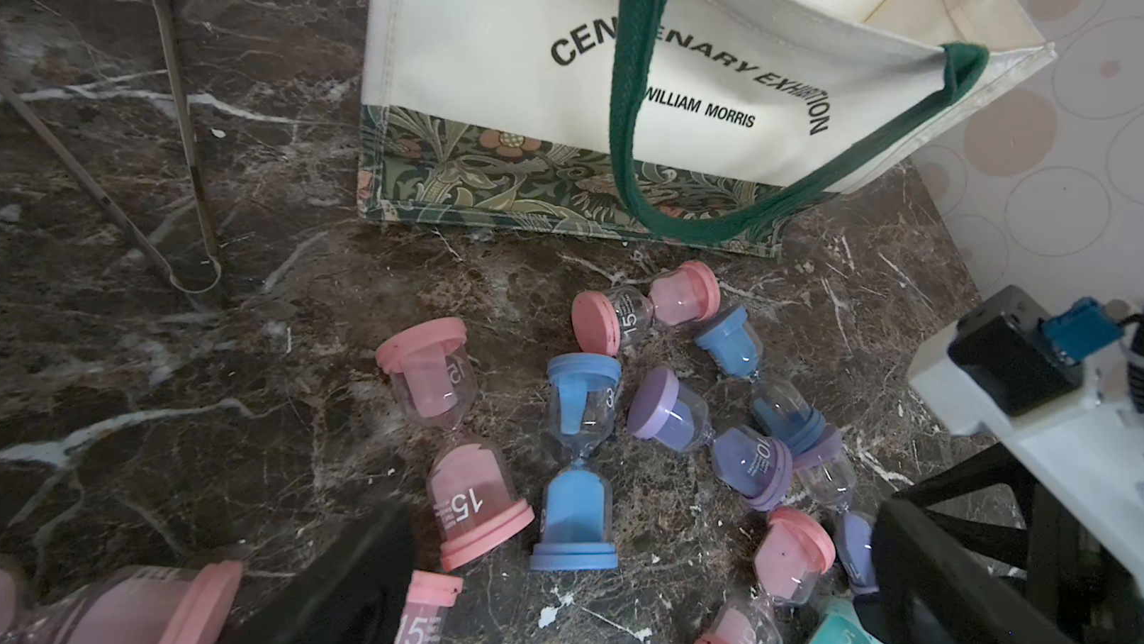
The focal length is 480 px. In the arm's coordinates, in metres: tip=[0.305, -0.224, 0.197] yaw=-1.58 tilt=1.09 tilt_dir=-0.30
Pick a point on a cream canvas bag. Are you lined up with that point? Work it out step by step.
Cream canvas bag: at (629, 19)
Where the gripper would land if lowered vertically: (476, 551)
Gap right in the image ≈ -0.007 m, after correcting for the viewing angle (in raw pixels, the point is right of the landing spot)
Gap up in the image ≈ 0.145 m
Image right, in the arm's axes = (cos(yaw), sin(yaw)) = (cos(-1.58), sin(-1.58)) = (-0.009, -1.000)
Image up, in the arm's axes = (-sin(yaw), cos(yaw)) = (1.000, -0.009)
Move = gap right * image right + gap up * image up = -0.007 * (-0.009, -1.000) + 0.145 * (1.000, -0.009) = (0.145, 0.006) m
New position = tip + move = (0.305, -0.224) + (0.145, 0.006) = (0.450, -0.218) m
Length of the move = sqrt(0.145^2 + 0.006^2) = 0.145 m
Lined up (within 0.02 m)? 0.145 >= 0.02, so no
